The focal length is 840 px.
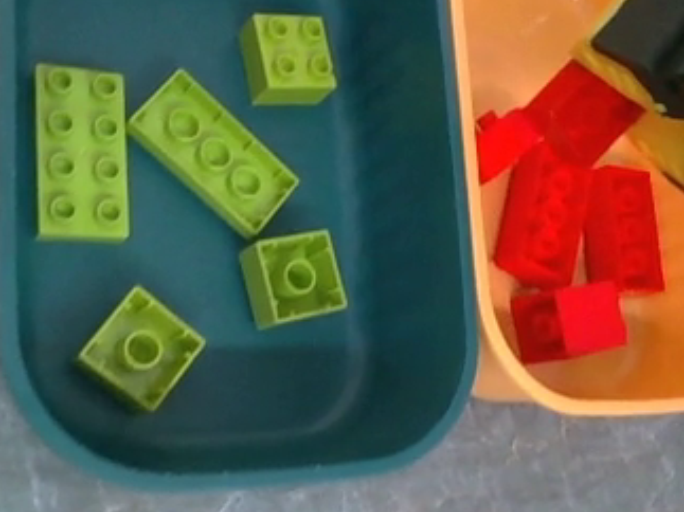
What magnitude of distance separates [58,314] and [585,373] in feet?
0.812

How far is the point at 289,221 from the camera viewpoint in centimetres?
35.0

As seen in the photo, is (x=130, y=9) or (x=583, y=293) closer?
(x=130, y=9)

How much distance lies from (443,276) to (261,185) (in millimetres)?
81

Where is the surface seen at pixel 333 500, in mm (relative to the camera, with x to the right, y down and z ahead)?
(-3, 100, 334)

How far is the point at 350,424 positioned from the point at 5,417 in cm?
12.8

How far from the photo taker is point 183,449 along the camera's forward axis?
30.4 cm

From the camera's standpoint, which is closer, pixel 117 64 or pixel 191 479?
pixel 191 479

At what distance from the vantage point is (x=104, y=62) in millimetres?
329

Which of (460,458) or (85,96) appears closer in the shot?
(85,96)

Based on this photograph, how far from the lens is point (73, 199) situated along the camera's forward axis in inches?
11.71

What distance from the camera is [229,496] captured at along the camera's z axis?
1.030ft

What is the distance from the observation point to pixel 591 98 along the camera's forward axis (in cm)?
34.1

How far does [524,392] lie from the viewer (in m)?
0.309

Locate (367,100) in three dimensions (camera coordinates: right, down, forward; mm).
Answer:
(11, -66, 365)

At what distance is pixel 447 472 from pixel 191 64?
0.672ft

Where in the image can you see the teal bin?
(257,449)

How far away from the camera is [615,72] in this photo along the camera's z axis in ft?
0.990
